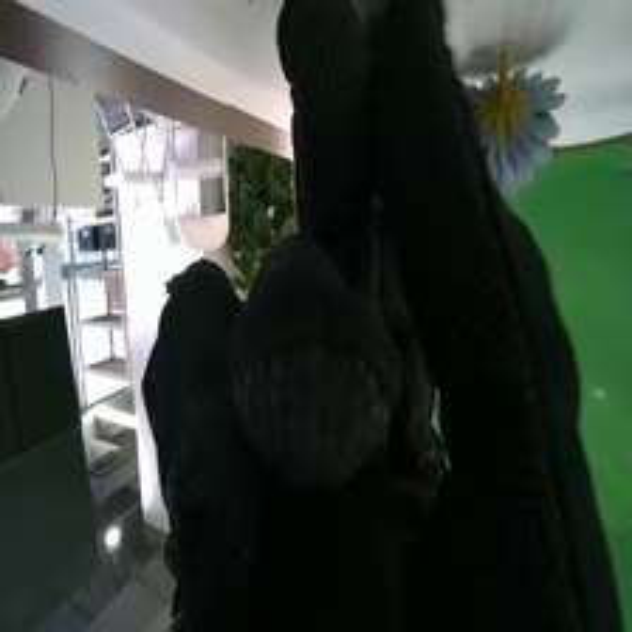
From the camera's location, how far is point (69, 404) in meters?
0.69

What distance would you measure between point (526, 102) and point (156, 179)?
2900mm

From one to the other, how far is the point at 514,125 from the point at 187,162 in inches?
108.03

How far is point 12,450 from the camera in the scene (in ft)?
1.95

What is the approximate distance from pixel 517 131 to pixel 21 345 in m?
0.82

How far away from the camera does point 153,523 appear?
317.5 centimetres

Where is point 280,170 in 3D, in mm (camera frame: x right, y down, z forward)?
(-335, -703, 2788)

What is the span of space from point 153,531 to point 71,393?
295.9 cm

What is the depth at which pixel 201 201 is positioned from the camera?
2686 mm

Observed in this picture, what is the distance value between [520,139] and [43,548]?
87.4 cm

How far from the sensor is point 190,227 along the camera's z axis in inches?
101.04

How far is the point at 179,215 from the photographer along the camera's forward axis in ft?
8.42

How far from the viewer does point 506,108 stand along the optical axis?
112 mm

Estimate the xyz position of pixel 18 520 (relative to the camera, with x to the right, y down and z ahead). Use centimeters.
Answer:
(-57.3, 22.2, 60.3)

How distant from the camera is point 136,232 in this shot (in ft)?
9.27

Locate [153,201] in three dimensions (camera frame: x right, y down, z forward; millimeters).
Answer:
(-1424, -542, 2733)

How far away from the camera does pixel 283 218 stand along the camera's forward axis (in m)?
2.81
